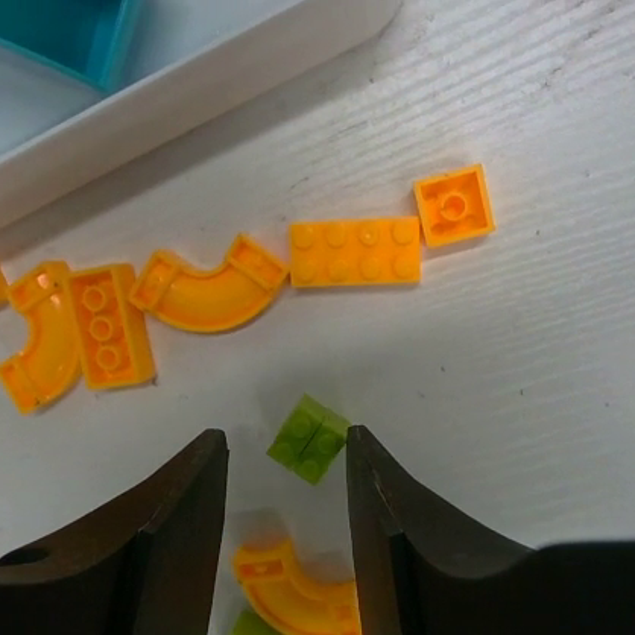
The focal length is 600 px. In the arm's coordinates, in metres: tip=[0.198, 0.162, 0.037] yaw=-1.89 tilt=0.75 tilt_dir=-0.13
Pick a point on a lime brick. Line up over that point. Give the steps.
Lime brick: at (307, 438)
Where the gripper would land: (297, 426)
Offset right in the image ≈ 0.002 m
Offset up in the image ≈ -0.003 m
Image right, in the arm's axes = (cos(yaw), sin(yaw)) = (cos(-1.89), sin(-1.89)) = (-0.314, -0.949)
Image up, in the arm's axes = (-sin(yaw), cos(yaw)) = (0.949, -0.314)
Move = offset right × image right + offset up × image up = 0.002 × (-0.314, -0.949) + (-0.003) × (0.949, -0.314) = (-0.003, -0.001) m
Goal = tip + move = (0.198, 0.162) + (-0.003, -0.001) = (0.195, 0.161) m
Distance to move = √((-0.003)² + (-0.001)²) = 0.003 m
Lined up before the move (within 0.02 m)? 0.003 < 0.02, so yes
